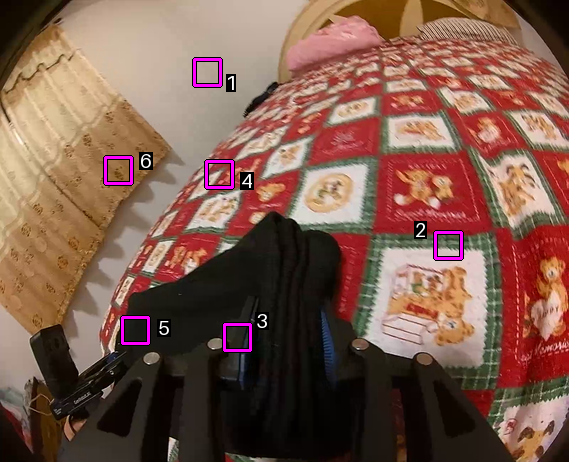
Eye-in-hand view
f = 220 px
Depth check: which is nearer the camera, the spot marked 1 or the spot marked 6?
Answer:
The spot marked 6.
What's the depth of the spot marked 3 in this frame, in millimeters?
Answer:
82mm.
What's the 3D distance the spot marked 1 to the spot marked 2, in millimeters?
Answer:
2192mm.
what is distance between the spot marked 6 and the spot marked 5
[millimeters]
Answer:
1249mm.
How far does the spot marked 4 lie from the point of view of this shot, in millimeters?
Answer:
445mm.
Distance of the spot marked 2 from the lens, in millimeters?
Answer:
113mm.
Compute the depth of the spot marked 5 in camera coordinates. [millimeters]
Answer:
190mm.
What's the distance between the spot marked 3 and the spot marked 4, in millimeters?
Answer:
429mm.
